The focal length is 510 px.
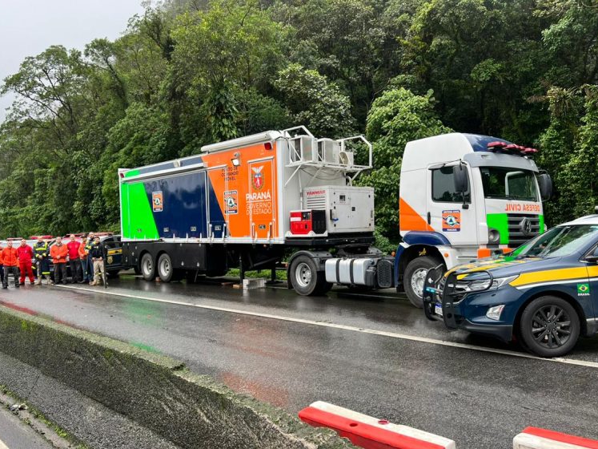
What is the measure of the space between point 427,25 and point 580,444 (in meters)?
20.7

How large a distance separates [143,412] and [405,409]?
2.24 metres

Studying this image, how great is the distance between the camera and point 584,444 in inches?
113

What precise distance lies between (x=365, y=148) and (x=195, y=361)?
540 inches

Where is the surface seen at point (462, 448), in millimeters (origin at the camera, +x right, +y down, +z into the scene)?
(1196, 1641, 3756)

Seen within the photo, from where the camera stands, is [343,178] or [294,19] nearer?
[343,178]

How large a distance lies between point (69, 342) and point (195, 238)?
9707mm

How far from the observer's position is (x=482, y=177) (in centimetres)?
849

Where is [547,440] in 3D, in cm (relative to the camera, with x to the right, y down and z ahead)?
(137, 119, 284)

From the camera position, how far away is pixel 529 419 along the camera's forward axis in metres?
4.21

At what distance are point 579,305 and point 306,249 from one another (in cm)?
724

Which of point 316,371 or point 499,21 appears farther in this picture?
point 499,21

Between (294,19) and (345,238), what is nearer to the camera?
(345,238)

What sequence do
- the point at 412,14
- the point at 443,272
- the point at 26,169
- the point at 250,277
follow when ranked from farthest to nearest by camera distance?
the point at 26,169 > the point at 412,14 > the point at 250,277 > the point at 443,272

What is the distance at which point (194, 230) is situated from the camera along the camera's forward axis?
14.9 m

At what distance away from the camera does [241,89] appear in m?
23.6

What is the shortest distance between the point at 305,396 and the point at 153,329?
14.5 ft

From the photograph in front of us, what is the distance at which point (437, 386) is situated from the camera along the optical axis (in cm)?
511

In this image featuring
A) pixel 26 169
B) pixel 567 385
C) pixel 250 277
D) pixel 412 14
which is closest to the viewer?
pixel 567 385

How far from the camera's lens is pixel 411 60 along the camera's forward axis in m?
22.0

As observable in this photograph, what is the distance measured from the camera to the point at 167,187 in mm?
15772

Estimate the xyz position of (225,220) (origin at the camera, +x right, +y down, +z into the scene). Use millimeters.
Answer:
(-2013, -97, 13770)

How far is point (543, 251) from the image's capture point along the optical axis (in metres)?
6.51
